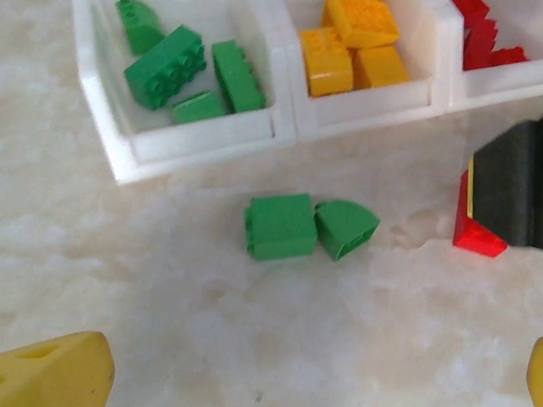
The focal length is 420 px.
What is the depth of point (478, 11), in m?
0.39
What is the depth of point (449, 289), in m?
0.29
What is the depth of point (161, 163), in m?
0.27
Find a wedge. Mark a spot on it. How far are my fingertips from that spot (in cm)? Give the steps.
Where the fingertips would meet: pixel (320, 356), depth ≈ 9.4 cm
Wedge: pixel (345, 228), depth ≈ 26.3 cm
Ahead = object depth − fingertip depth = 26.3 − 9.4 = 16.9 cm
Right of the fingertips ≈ 1.7 cm
Down from the fingertips ≈ -1.9 cm
Total distance = √(ahead² + right² + down²) = √(16.9² + 1.7² + (-1.9)²) = 17.1 cm
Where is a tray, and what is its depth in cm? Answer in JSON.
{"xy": [196, 147], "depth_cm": 27.1}
